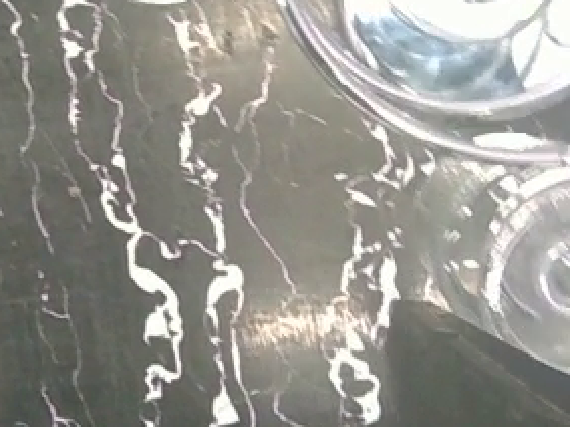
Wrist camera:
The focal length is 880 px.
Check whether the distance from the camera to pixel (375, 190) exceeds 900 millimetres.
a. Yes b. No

b

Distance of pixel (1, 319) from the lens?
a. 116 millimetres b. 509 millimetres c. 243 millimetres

b

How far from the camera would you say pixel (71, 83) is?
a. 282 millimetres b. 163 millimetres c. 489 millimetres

c

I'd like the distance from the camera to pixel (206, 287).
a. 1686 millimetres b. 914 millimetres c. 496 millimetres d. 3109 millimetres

c

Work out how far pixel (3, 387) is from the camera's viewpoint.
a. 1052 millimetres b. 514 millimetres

b

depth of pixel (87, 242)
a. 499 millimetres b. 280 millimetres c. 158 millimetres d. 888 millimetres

a

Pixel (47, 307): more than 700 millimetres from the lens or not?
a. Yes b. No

b

